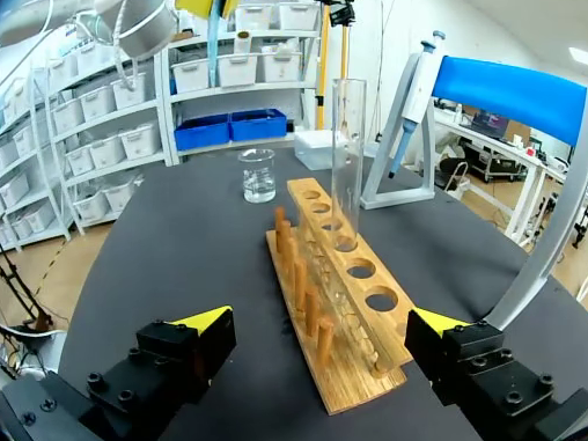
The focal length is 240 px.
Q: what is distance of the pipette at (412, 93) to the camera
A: Approximately 25.9cm
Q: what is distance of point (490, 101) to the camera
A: Approximately 17.8cm
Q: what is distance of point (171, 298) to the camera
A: Approximately 25.4cm
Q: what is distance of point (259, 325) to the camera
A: Approximately 22.5cm
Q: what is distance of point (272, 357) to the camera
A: Approximately 19.4cm
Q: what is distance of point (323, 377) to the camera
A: Approximately 16.2cm
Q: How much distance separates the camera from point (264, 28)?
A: Approximately 136.8cm
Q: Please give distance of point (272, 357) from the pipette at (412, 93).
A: Approximately 34.2cm
